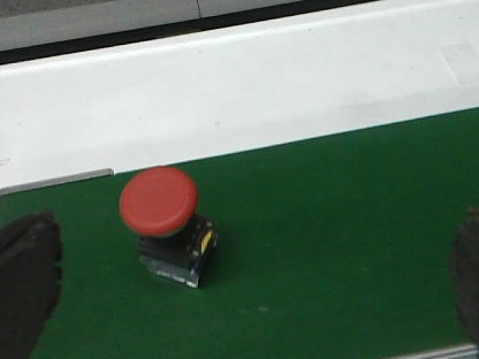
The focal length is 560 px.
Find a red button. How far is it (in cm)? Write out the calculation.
Location: (159, 198)
Edge pixels: (120, 201), (196, 201)
Size in pixels = 196 - 120 = 76 px
True size ≈ 3.8 cm
Distance = focal length × true size / size in pixels = 560 × 3.8 / 76 = 28.0 cm
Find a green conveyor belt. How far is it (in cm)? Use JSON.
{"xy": [328, 275], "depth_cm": 32.3}
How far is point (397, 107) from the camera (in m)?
0.48
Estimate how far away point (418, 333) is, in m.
0.30
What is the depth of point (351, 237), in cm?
33.6
